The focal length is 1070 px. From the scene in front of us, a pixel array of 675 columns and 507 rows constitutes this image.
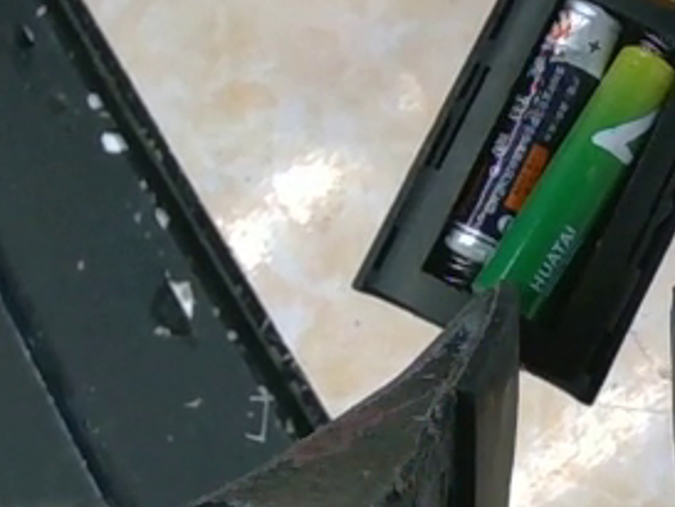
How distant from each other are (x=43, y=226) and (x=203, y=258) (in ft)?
0.204

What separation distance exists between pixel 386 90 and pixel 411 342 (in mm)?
84

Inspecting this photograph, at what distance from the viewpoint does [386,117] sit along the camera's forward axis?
0.358 metres

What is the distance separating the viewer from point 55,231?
0.402 m

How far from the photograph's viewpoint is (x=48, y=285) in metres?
0.400

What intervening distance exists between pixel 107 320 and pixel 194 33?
102 mm

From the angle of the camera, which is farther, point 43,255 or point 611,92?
point 43,255

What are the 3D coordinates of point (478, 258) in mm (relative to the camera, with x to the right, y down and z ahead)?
(20, 1, 155)

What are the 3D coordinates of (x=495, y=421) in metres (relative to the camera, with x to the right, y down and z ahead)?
(0.018, 0.019, 0.122)

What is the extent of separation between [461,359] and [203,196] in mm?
276

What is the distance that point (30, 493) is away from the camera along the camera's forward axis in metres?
0.383

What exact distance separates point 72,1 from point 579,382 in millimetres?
326

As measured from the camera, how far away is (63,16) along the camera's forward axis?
431 millimetres

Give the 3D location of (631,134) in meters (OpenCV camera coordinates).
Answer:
(0.042, -0.017, 0.149)

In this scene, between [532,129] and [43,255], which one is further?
[43,255]

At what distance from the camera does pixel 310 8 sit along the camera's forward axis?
14.87 inches

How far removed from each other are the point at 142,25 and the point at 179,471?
156 mm

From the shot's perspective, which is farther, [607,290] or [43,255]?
[43,255]

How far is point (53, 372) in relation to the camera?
39.3 centimetres

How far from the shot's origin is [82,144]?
0.404 metres

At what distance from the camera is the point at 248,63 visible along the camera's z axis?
385mm
